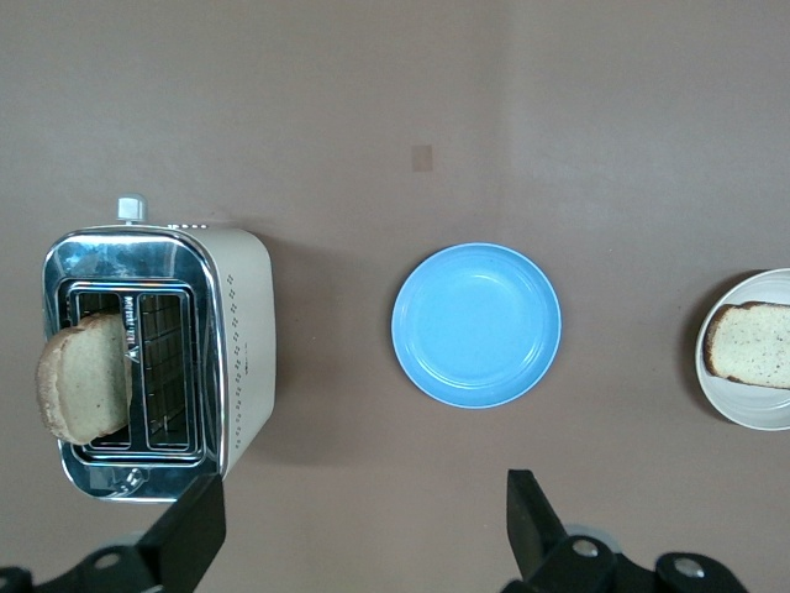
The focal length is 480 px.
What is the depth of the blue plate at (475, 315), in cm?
56.2
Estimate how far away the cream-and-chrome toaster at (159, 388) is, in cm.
42.9
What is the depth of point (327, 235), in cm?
56.8
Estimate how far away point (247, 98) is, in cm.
54.4
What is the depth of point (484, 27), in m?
0.53
